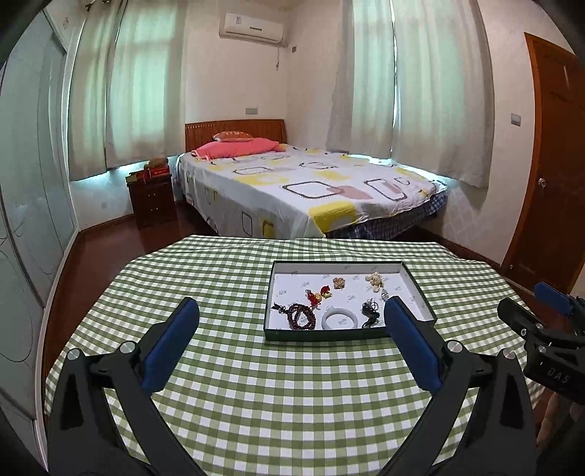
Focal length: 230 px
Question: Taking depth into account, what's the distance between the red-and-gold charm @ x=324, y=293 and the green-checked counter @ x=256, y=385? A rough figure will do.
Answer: 10 inches.

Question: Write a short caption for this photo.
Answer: Robot grippers facing a tray of jewelry

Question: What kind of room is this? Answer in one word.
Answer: Bedroom

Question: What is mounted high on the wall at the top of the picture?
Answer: A white air conditioner

